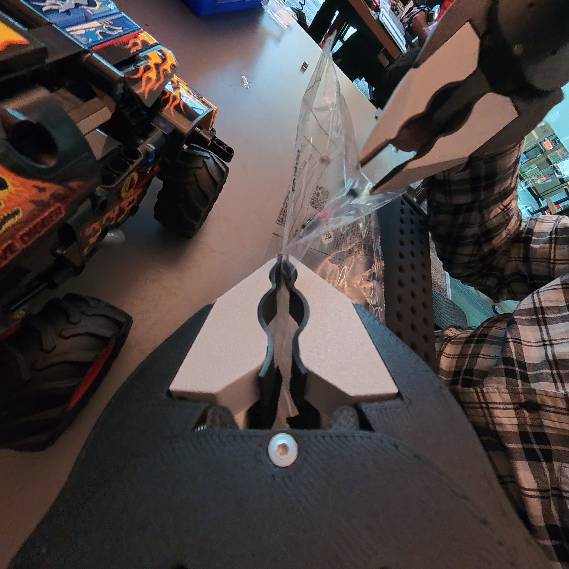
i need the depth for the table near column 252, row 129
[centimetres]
~25.8 centimetres.

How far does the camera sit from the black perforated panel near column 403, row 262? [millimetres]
~288 millimetres.

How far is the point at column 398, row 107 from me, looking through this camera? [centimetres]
~15.1 centimetres.

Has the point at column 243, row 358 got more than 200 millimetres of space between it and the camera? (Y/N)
N.

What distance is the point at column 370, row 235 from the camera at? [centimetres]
~25.4 centimetres.

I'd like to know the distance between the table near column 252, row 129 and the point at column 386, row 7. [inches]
~68.8 inches.

